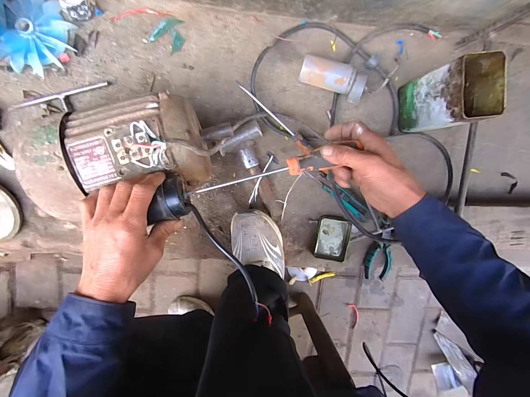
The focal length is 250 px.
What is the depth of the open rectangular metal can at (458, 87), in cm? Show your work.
Edge pixels: (399, 104), (506, 79)
Physical size ≈ 20.3 cm
Apparent size = sqrt((506 - 399)^2 + (104 - 79)^2) = 110 px
Distance from the camera = focal length * physical size / apparent size = 250 * 20.3 / 110 = 46.1 cm
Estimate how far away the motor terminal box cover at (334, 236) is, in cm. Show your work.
Edge pixels: (336, 216), (328, 259)
Physical size ≈ 9.6 cm
Apparent size = sqrt((336 - 328)^2 + (259 - 216)^2) = 44 px
Distance from the camera = focal length * physical size / apparent size = 250 * 9.6 / 44 = 54.5 cm
